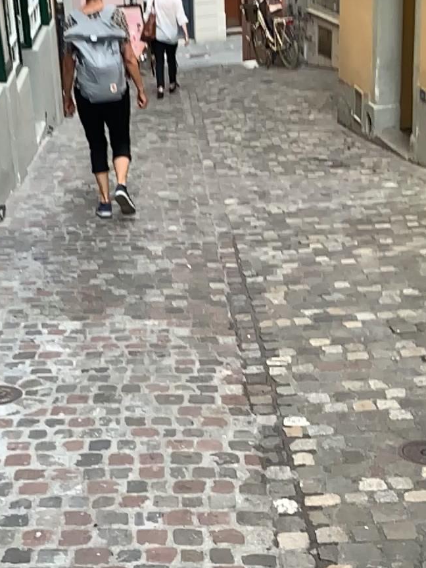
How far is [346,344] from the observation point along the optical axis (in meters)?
4.54

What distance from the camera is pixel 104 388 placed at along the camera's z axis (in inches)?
160

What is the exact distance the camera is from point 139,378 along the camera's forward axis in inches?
164

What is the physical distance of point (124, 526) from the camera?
119 inches

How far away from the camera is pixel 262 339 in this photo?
461 cm

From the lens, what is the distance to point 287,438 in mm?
3636
